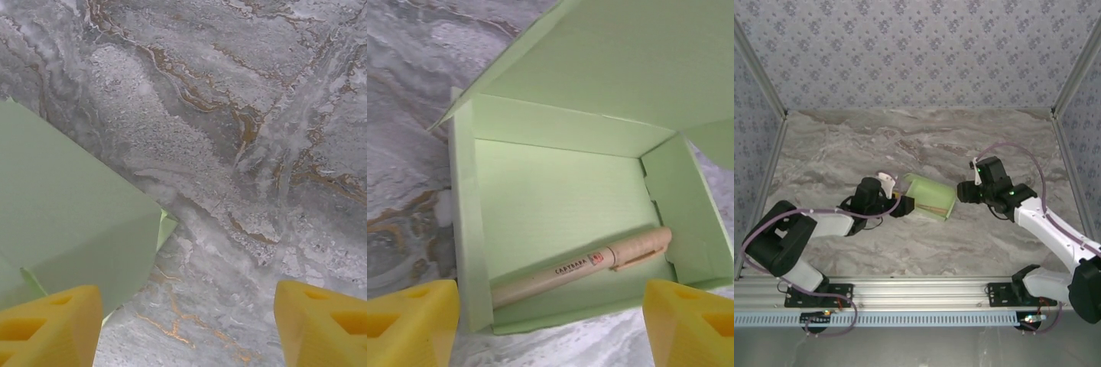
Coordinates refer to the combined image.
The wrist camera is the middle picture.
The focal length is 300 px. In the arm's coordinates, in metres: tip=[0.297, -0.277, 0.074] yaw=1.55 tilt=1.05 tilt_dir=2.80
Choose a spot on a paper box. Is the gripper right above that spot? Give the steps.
Paper box: pixel (558, 191)
Spot straight below the gripper: (494, 314)
Gap right in the image: about 0.035 m
Gap up in the image: about 0.072 m
Image right, in the arm's axes = (cos(yaw), sin(yaw)) = (cos(1.55), sin(1.55)) = (0.021, 1.000)
Image up, in the arm's axes = (-sin(yaw), cos(yaw)) = (-1.000, 0.021)
Move = gap right * image right + gap up * image up = 0.035 * (0.021, 1.000) + 0.072 * (-1.000, 0.021) = (-0.071, 0.037) m
Target = tip + move = (0.297, -0.277) + (-0.071, 0.037) = (0.226, -0.240) m
Distance to move = sqrt((-0.071)^2 + 0.037^2) = 0.080 m
Lined up (within 0.02 m)? 0.080 >= 0.02, so no
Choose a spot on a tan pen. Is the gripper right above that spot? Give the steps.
Tan pen: pixel (581, 265)
Spot straight below the gripper: (494, 314)
Gap right in the image: about 0.044 m
Gap up in the image: about 0.027 m
Image right, in the arm's axes = (cos(yaw), sin(yaw)) = (cos(1.55), sin(1.55)) = (0.021, 1.000)
Image up, in the arm's axes = (-sin(yaw), cos(yaw)) = (-1.000, 0.021)
Move = gap right * image right + gap up * image up = 0.044 * (0.021, 1.000) + 0.027 * (-1.000, 0.021) = (-0.026, 0.045) m
Target = tip + move = (0.297, -0.277) + (-0.026, 0.045) = (0.271, -0.232) m
Distance to move = sqrt((-0.026)^2 + 0.045^2) = 0.052 m
Lined up (within 0.02 m)? 0.052 >= 0.02, so no
